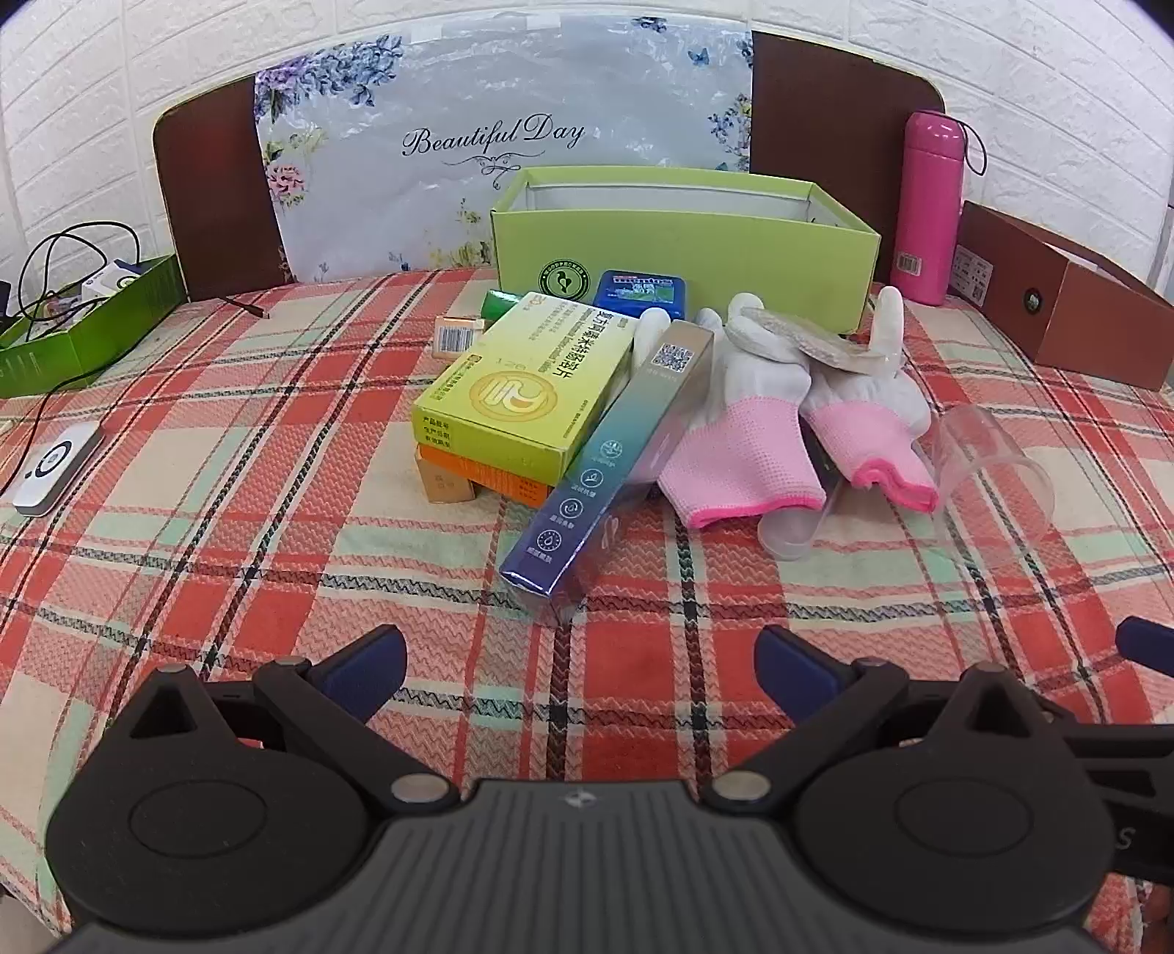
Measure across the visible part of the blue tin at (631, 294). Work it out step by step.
Real size ≈ 5.3 cm
Endpoints: (595, 291), (685, 299)
Apparent size = √((685 - 595)² + (299 - 291)²) = 90 px
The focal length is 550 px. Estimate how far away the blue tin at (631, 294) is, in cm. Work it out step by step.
Distance = focal length · real size / apparent size = 550 · 5.3 / 90 = 32.4 cm
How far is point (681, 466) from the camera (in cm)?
24.6
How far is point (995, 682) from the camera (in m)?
0.069
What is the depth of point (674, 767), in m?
0.167
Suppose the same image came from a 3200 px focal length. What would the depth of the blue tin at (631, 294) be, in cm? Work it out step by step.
Distance = focal length · real size / apparent size = 3200 · 5.3 / 90 = 188.4 cm
